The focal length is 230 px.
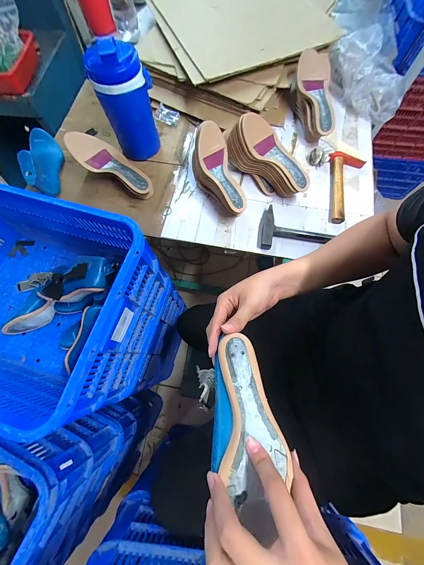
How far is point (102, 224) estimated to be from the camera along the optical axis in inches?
20.17

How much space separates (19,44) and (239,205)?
0.897 metres

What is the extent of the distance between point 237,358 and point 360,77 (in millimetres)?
925

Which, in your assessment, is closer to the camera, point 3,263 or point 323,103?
point 323,103

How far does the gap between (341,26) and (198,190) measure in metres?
1.003

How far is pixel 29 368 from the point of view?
0.639m

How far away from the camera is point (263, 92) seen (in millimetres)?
699

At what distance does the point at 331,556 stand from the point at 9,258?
1.085m

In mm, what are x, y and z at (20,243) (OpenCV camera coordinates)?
(-697, -141, 819)

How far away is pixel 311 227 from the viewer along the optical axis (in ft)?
2.024

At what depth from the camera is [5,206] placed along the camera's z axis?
606 mm

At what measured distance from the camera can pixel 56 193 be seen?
65.8 centimetres

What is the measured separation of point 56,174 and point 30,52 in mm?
496

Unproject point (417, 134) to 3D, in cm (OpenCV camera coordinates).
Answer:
(105.7, -75.9, 115.7)

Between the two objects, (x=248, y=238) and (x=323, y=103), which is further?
(x=323, y=103)

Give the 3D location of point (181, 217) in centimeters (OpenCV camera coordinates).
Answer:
(-8.5, -17.9, 62.3)

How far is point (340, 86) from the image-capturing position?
77.0 centimetres

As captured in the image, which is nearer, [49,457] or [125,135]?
[49,457]

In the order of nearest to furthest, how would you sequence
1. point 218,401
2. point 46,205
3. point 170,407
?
point 218,401 → point 46,205 → point 170,407

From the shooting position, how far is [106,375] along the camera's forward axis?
0.508 m

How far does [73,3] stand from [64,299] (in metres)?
1.127

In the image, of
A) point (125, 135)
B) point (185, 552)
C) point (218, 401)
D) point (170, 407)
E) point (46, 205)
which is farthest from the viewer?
point (170, 407)

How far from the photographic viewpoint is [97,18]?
2.999ft
